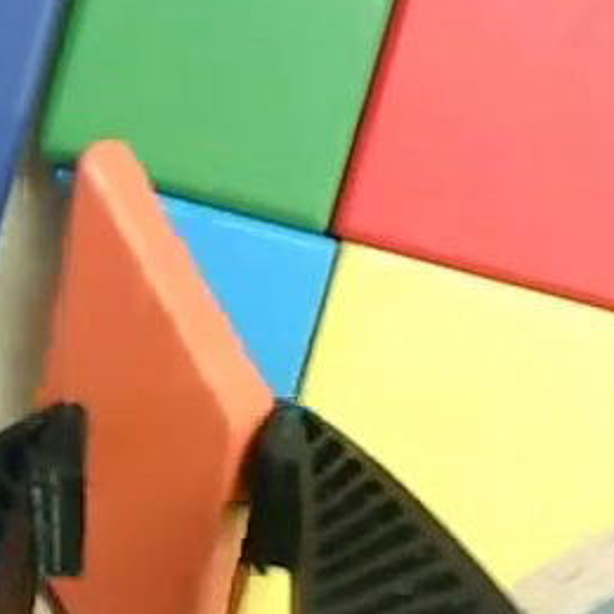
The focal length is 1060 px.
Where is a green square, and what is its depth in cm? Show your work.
Pixel: (227, 12)
Edge pixels: (74, 1), (368, 80)
Size in the image = sqrt((368 - 74)^2 + (80 - 1)^2) = 304 px
Actual size: about 3.5 cm
Distance = focal length * actual size / size in the image = 1060 * 3.5 / 304 = 12.2 cm
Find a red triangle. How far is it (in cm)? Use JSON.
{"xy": [549, 147], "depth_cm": 12.8}
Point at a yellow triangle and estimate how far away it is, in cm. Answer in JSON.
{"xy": [539, 414], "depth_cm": 13.2}
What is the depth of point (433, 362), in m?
0.13
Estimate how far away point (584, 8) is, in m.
0.13
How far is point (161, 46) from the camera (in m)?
0.12
